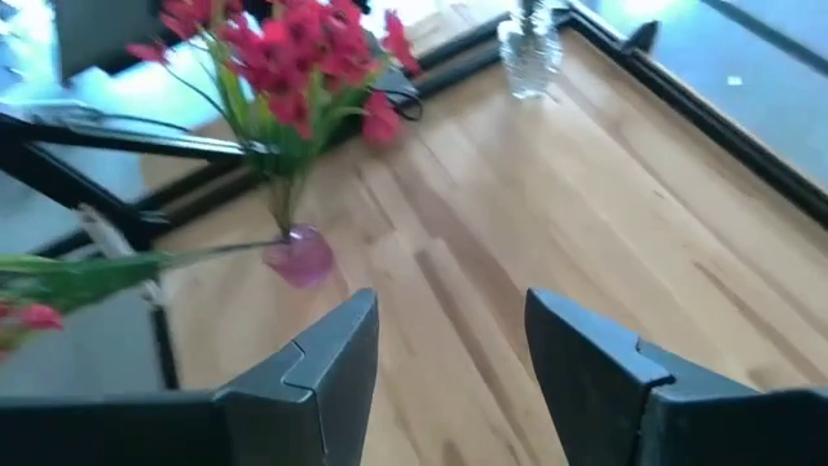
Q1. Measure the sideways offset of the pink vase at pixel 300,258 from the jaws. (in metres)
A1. left by 0.151

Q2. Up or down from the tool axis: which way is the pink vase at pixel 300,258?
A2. down

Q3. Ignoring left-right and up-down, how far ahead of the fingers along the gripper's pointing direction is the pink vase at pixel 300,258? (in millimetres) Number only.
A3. 346

